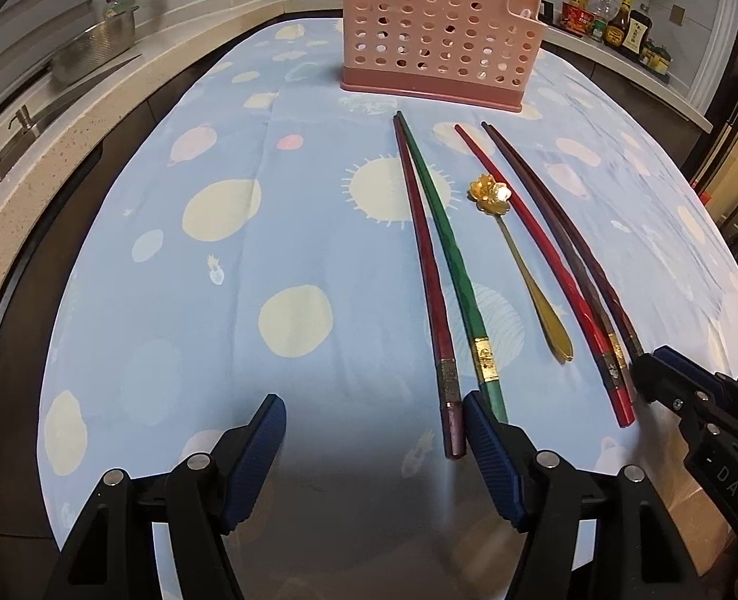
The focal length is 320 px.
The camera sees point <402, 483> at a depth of 10.5 cm.
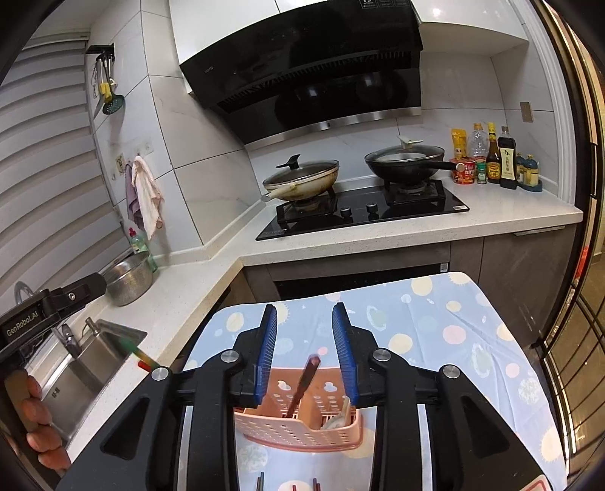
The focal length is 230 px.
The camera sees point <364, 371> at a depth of 7.2 cm.
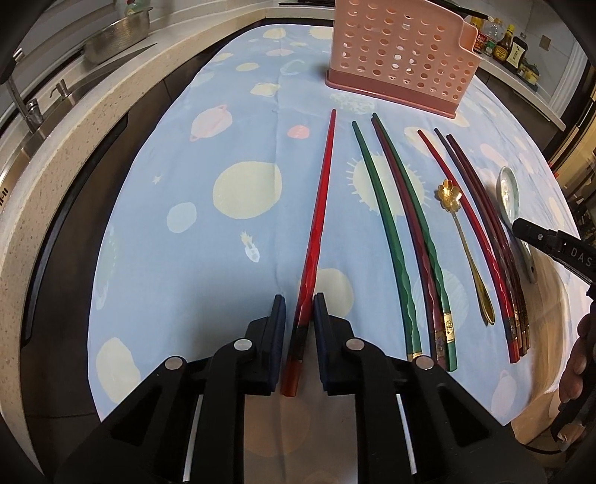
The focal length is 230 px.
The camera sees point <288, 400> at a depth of 10.1 cm.
